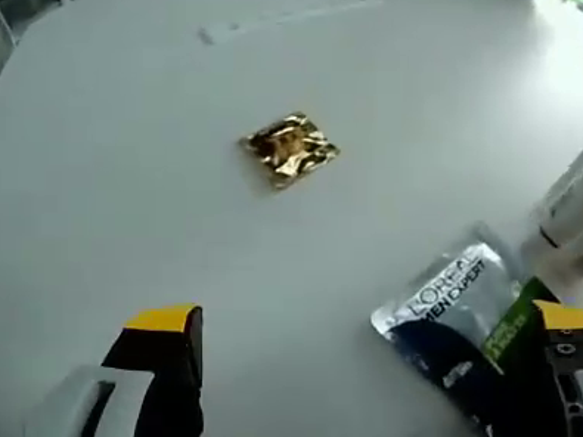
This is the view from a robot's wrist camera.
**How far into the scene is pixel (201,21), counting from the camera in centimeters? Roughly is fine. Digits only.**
39

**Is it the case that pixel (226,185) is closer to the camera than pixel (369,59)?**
Yes.

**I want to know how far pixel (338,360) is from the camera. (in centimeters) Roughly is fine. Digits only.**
18

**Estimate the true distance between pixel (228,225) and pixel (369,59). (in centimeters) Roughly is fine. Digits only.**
25

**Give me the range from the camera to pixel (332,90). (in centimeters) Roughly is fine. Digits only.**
29

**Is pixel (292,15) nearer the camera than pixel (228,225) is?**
No.

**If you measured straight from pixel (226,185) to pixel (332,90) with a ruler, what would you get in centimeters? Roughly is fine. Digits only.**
15

